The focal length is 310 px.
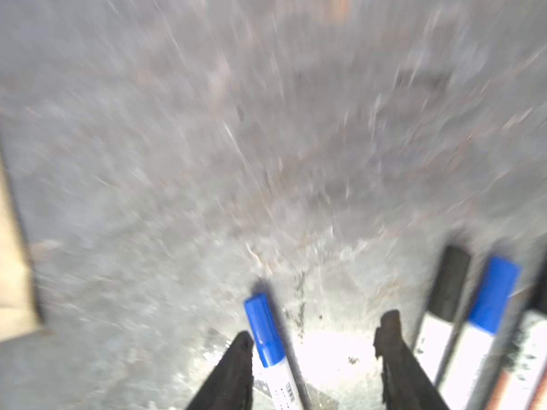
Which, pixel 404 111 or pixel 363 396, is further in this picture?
pixel 363 396

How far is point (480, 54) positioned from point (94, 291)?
0.850 feet

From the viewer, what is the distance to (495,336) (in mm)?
152

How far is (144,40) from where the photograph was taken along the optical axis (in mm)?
190

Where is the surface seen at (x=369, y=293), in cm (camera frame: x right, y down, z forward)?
(5.4, 4.5, 16.8)

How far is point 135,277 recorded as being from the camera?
20.7 cm

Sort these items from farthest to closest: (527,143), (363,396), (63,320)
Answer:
1. (63,320)
2. (363,396)
3. (527,143)

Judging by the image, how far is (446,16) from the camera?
0.463ft

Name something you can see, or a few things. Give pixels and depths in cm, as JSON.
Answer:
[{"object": "blue-capped pen", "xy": [277, 365], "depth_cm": 18.0}, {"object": "table", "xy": [206, 99], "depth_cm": 18.3}]

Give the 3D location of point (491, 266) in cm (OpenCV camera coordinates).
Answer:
(10.9, 2.9, 14.2)

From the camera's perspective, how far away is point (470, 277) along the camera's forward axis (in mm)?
152

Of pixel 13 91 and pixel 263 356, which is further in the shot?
pixel 13 91

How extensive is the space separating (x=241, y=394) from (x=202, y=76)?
0.508ft

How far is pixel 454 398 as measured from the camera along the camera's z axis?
150mm

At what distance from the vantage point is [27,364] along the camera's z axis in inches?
9.24

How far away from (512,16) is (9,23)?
301 millimetres

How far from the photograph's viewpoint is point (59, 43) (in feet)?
0.676

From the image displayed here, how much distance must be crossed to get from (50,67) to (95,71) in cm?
3.2
